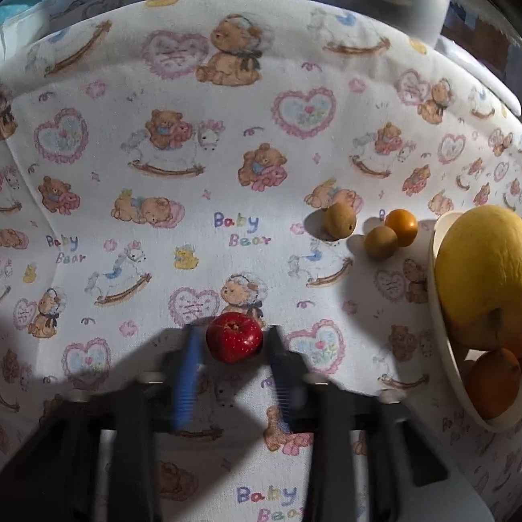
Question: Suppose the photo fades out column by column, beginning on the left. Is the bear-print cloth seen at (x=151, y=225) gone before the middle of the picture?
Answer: yes

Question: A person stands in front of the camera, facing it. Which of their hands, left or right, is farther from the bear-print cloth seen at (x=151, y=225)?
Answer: left

